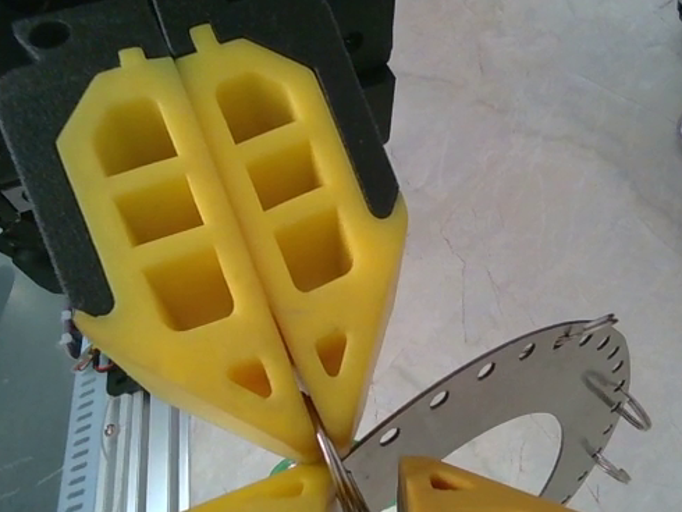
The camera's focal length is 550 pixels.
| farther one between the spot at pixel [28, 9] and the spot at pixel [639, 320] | The spot at pixel [639, 320] |
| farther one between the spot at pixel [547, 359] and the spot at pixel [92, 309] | The spot at pixel [547, 359] |
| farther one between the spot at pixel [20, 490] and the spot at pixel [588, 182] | The spot at pixel [20, 490] |
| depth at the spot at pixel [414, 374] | 34.6 cm |
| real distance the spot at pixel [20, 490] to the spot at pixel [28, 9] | 49.1 cm |
